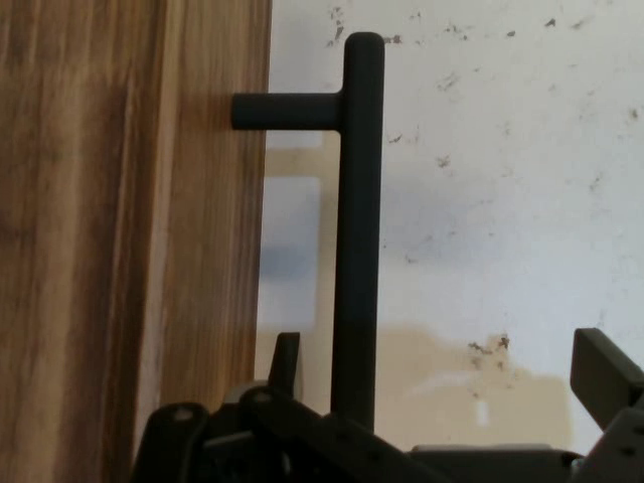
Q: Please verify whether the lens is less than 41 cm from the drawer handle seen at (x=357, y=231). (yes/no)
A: Yes.
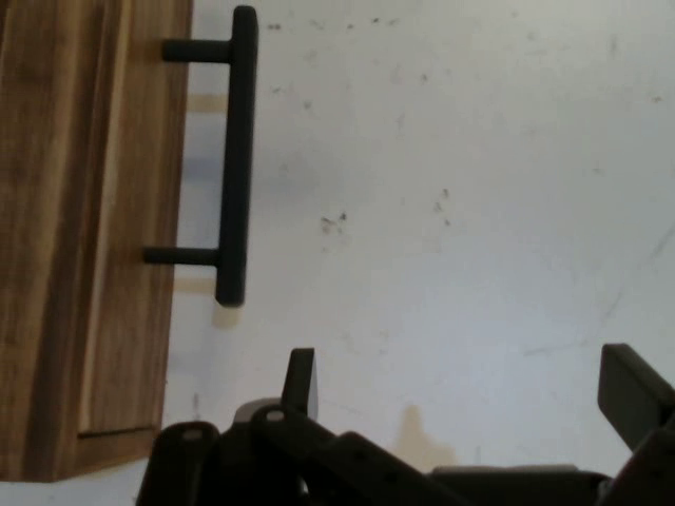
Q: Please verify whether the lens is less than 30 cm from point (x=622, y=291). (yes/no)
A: No.
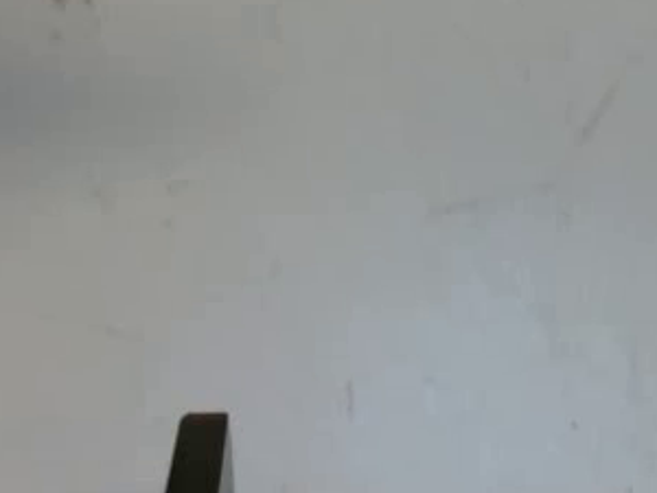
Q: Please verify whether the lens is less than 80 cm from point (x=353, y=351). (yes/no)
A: Yes.
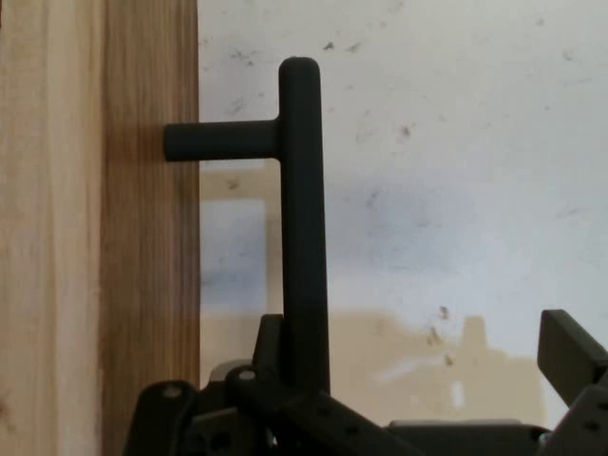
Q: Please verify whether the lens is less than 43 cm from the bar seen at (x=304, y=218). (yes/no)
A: Yes.
